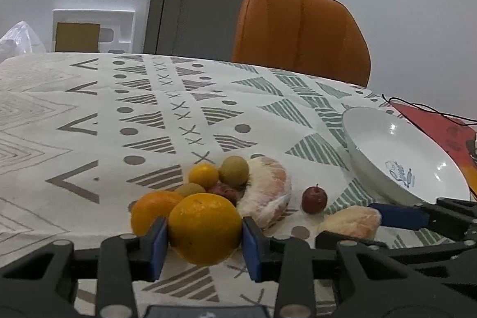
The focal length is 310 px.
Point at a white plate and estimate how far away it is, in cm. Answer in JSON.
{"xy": [404, 164], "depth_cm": 35.9}
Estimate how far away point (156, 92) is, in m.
0.380
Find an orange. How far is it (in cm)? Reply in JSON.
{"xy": [203, 224], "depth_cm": 13.4}
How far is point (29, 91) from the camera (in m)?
0.330
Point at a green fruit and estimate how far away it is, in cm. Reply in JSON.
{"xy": [233, 172], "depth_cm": 25.9}
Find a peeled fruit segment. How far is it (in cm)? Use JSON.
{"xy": [267, 192], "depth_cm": 24.8}
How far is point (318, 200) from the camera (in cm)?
25.3
